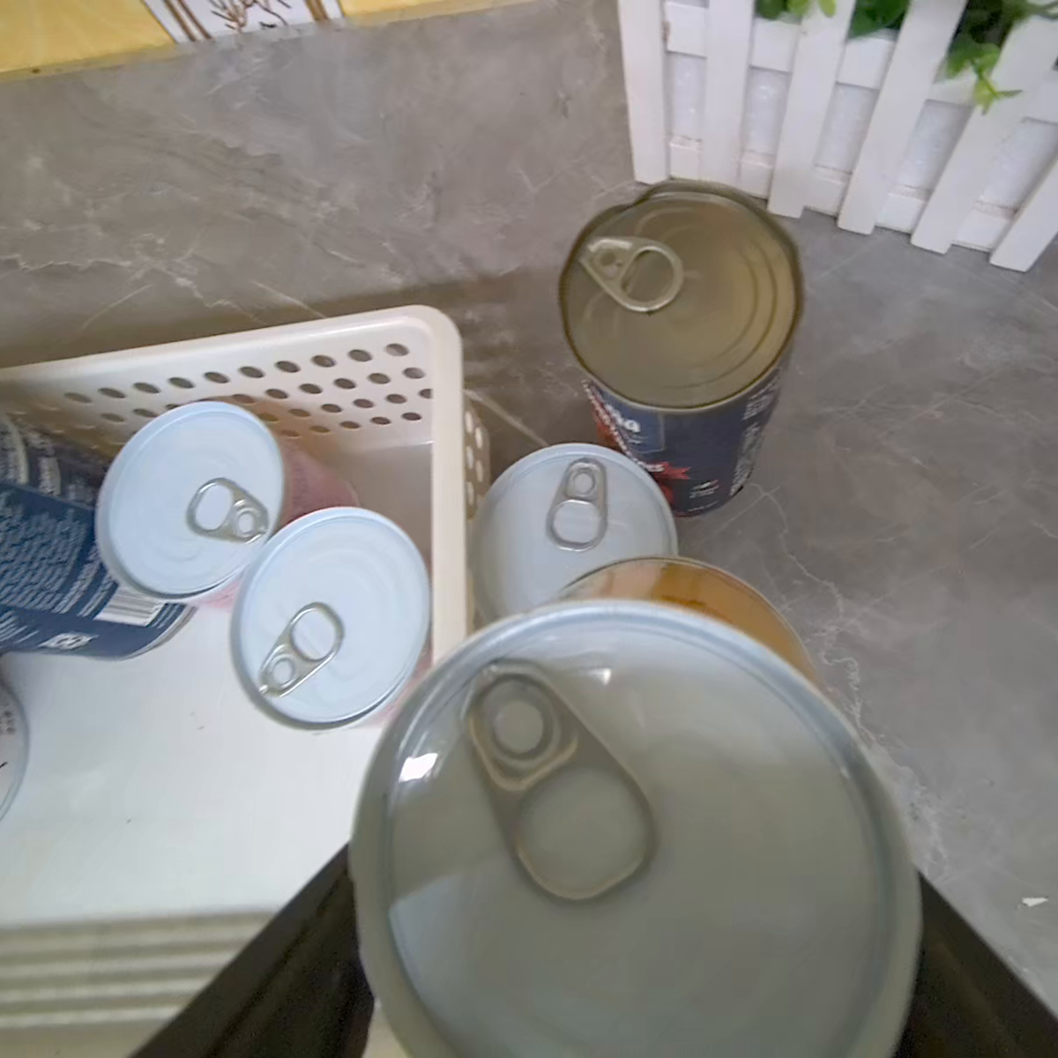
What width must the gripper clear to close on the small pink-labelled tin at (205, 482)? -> 7.8 centimeters
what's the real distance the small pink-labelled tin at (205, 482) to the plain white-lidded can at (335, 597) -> 7.3 centimeters
